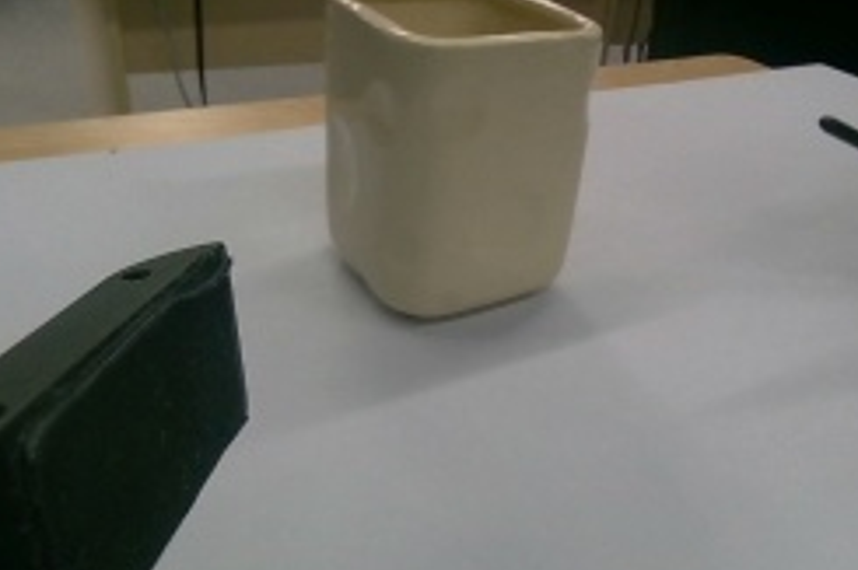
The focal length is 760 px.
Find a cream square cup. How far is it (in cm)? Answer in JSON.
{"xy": [460, 148], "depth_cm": 24.7}
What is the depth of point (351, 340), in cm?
27.6
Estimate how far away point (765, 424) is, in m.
0.262
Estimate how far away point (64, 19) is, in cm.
289.2
